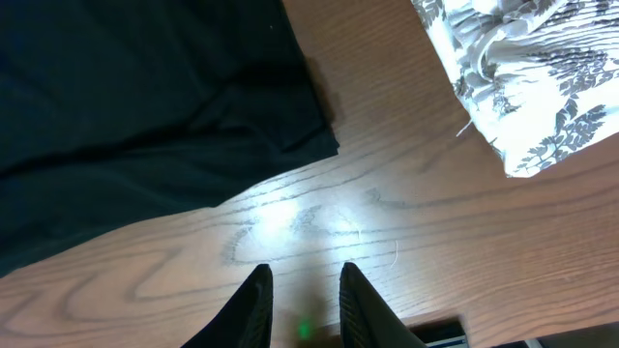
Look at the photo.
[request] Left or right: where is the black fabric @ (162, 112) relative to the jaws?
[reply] left
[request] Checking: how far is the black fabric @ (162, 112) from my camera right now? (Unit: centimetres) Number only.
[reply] 27.7
